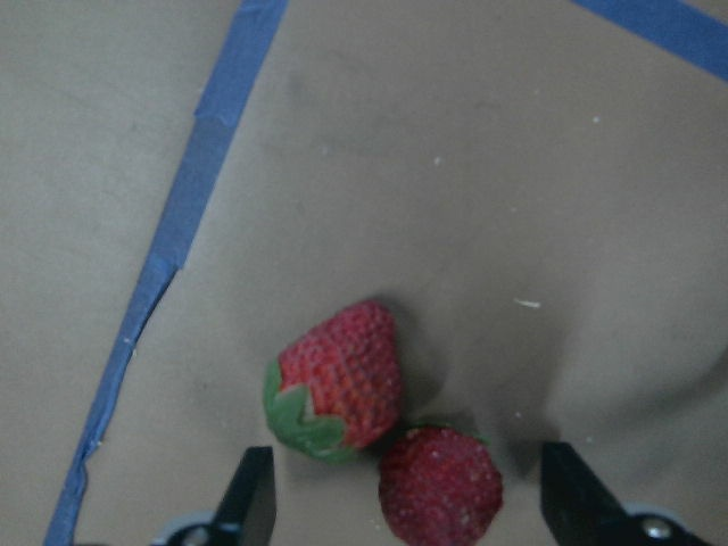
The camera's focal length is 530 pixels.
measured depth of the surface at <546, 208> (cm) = 13
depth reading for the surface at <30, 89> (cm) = 13
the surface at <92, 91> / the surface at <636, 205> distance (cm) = 13
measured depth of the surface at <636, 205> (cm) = 13
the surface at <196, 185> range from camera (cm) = 13
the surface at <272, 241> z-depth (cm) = 14
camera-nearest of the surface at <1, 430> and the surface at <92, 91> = surface at <92, 91>
